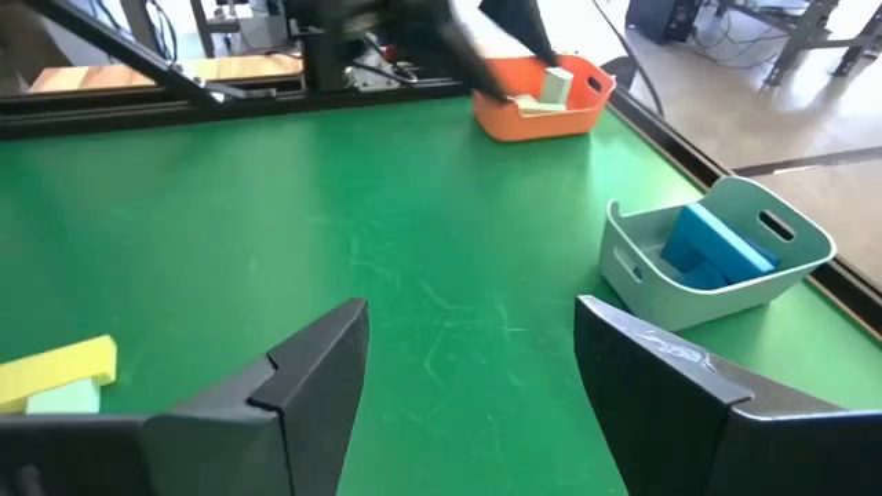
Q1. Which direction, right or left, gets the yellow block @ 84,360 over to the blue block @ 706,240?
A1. right

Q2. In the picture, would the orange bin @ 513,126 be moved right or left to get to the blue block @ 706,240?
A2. right

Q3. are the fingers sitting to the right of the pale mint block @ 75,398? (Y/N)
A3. Y

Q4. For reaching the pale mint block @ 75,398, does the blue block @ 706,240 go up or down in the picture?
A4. down

